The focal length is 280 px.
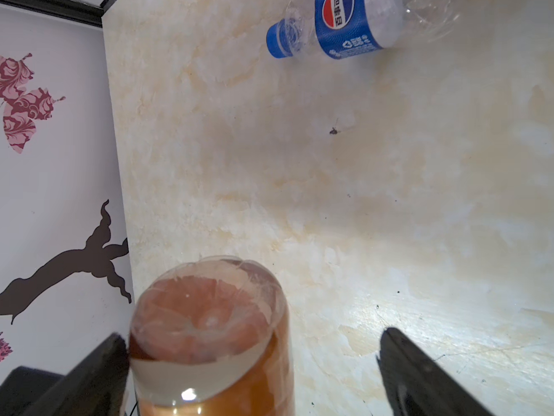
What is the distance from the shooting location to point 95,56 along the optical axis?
1.985ft

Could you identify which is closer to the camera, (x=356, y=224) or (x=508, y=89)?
(x=508, y=89)

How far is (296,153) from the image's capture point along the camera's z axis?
1.007 ft

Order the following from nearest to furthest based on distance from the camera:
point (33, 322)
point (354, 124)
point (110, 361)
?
point (110, 361), point (354, 124), point (33, 322)

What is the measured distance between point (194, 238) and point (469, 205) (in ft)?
1.217

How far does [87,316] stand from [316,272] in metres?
0.613

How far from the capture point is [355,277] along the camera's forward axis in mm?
291

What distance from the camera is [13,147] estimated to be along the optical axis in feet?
1.679

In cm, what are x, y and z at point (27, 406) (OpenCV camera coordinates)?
(-13.5, 10.0, 15.0)

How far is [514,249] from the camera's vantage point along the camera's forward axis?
211mm

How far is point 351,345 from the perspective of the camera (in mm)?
308

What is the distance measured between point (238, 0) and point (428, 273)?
33.7 cm

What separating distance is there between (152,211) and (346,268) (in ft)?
1.325

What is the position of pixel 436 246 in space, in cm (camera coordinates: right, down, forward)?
(12.6, 2.7, 24.1)

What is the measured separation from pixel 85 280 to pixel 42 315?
0.313ft

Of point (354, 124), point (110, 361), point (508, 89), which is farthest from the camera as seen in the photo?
point (354, 124)

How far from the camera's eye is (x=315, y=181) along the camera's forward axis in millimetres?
299

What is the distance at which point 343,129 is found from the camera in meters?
0.268

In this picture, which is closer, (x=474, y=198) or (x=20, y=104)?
(x=474, y=198)

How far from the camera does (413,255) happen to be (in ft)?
0.829

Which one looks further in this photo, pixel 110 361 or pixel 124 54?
pixel 124 54

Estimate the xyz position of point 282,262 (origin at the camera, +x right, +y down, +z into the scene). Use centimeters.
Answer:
(0.5, 5.9, 34.7)

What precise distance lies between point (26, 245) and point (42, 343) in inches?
7.86
